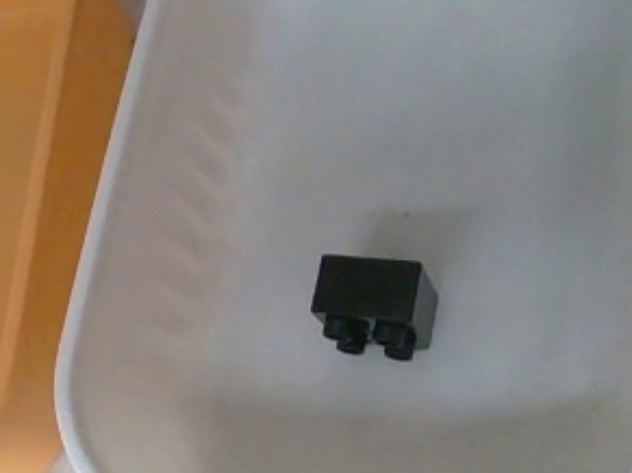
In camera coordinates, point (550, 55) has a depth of 0.309 m.
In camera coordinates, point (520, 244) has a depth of 0.286 m.
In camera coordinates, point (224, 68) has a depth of 0.326 m.
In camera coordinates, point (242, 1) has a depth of 0.332 m.
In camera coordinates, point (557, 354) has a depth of 0.268 m.
